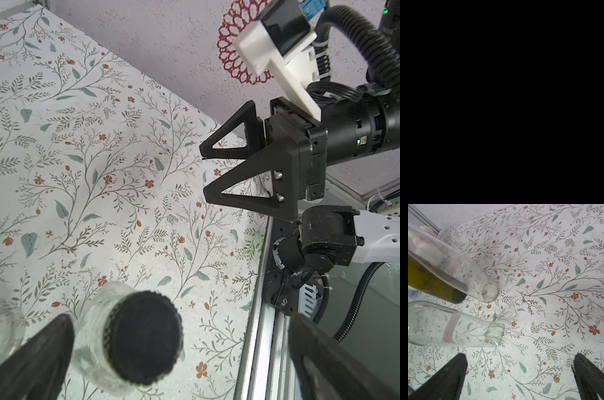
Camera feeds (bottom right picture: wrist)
The forward offset of the olive bottle at (408,270) from the gripper's fingertips along the tool axis is 8.7 inches.
The olive bottle at (408,270) is positioned to the gripper's left.
